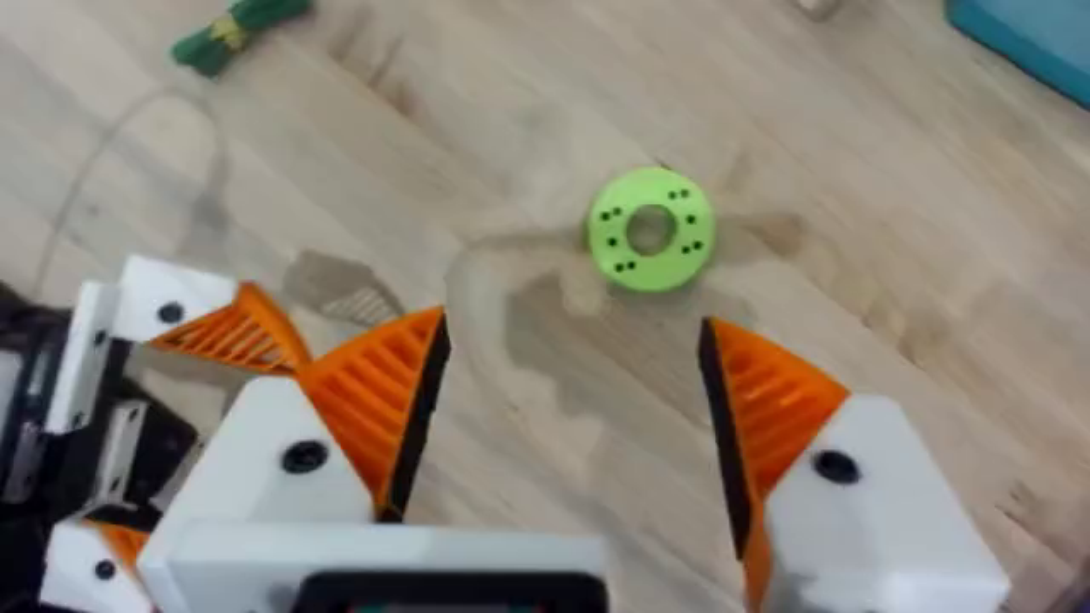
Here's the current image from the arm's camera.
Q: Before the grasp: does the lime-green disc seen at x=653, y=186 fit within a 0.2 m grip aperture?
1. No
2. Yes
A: 2
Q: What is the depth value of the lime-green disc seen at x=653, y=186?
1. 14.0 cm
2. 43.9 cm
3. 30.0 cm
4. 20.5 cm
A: 2
